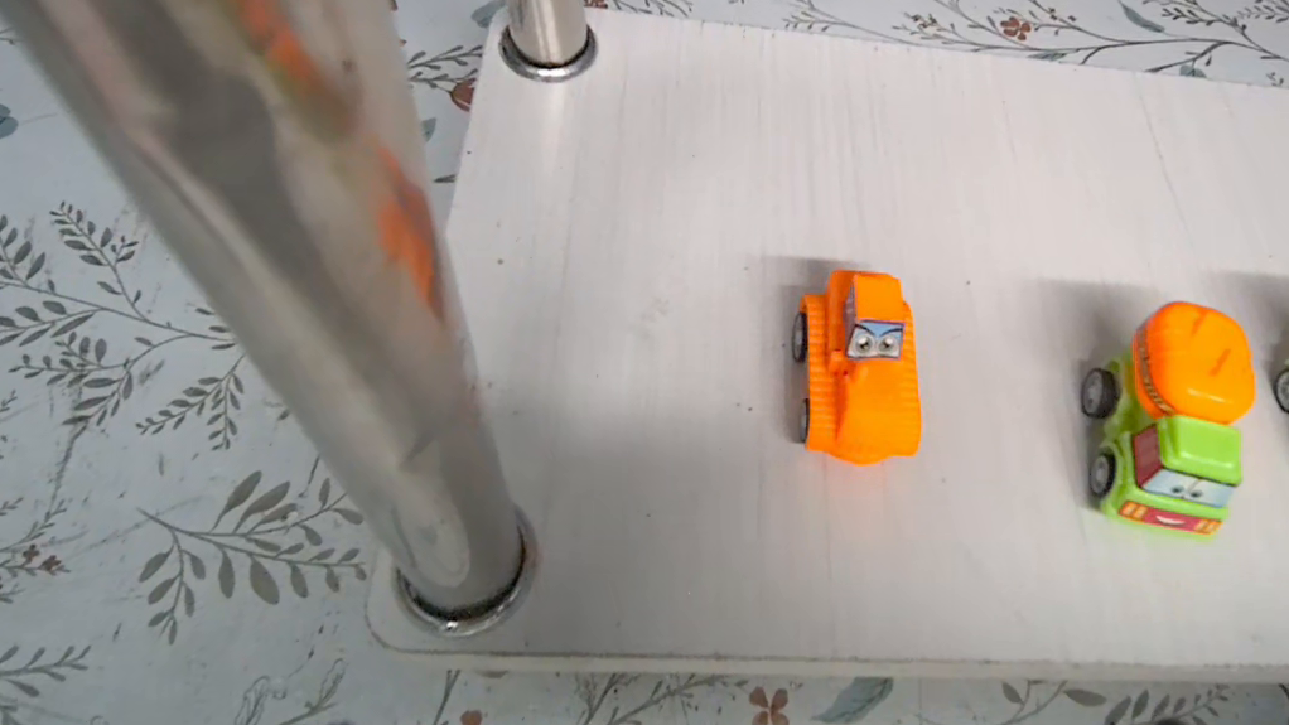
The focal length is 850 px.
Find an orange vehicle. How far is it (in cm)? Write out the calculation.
Pixel: (854, 337)
Edges: (808, 371), (916, 362)
Size in pixels = √((916 - 808)² + (371 - 362)²) = 108 px
Physical size ≈ 2.7 cm
Distance = focal length · physical size / size in pixels = 850 · 2.7 / 108 = 21.2 cm
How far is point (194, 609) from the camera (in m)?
0.239
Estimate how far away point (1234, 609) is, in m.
0.216
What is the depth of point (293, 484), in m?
0.261
